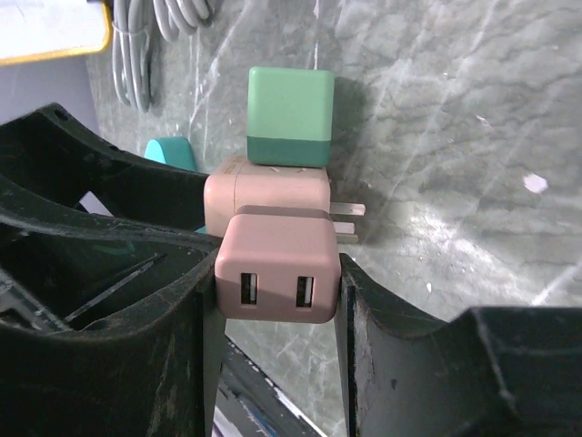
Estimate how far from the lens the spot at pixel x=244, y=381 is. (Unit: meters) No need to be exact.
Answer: 0.37 m.
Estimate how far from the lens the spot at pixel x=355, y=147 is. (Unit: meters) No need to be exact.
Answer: 0.19 m.
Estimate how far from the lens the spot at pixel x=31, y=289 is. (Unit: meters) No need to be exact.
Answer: 0.14 m.
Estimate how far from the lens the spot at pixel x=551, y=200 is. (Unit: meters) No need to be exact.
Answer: 0.13 m.
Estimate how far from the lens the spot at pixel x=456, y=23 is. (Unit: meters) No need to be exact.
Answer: 0.14 m.
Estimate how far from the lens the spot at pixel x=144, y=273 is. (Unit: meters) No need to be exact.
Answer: 0.15 m.
